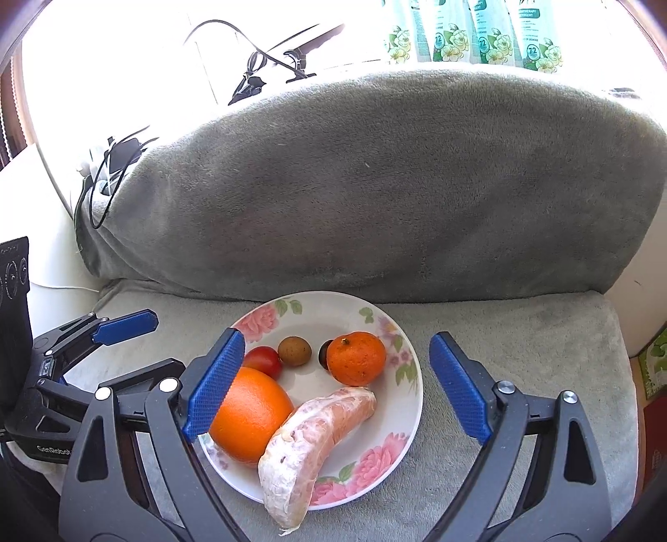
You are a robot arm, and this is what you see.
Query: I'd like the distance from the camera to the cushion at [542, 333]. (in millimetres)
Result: It's about 161 millimetres away.
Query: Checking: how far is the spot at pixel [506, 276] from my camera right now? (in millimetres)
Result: About 181 millimetres.
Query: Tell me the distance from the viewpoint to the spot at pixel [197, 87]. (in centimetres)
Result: Around 66.7 centimetres.
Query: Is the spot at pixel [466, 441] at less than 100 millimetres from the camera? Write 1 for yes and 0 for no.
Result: 0
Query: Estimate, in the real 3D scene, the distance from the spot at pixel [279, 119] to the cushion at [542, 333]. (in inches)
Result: roughly 10.2 inches
